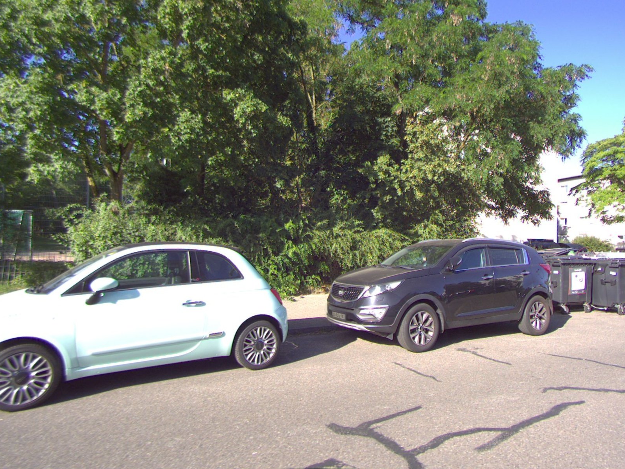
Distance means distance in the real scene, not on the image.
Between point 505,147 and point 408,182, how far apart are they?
287 centimetres

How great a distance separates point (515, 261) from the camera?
6.61 metres

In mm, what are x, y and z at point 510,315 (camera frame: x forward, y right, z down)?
(6416, 3361, 1328)

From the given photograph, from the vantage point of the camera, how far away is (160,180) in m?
14.6

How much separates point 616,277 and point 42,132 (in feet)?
46.8

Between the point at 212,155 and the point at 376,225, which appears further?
the point at 376,225

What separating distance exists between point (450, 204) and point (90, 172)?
10944mm

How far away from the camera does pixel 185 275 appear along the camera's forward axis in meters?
4.37

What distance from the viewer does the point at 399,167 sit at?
12.4m

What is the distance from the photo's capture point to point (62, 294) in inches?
146

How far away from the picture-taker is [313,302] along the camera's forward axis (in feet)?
28.6

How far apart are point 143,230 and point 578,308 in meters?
10.5

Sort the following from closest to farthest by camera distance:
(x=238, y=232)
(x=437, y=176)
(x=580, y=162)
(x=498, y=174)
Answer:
1. (x=238, y=232)
2. (x=437, y=176)
3. (x=498, y=174)
4. (x=580, y=162)

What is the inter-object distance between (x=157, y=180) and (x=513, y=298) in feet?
41.4

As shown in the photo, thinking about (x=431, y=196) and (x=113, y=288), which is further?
(x=431, y=196)

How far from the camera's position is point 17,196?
13.5 m

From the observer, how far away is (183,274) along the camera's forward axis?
4.36 meters

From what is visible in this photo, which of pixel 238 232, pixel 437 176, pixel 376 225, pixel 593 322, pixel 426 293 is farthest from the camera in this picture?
pixel 376 225

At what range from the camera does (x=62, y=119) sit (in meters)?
6.68

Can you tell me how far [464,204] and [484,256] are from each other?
6.19 m

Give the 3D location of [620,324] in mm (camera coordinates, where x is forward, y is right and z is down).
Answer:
(7246, 5941, 1670)

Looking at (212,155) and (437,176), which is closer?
(212,155)

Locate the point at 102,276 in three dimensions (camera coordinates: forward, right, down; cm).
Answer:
(388, -208, 40)
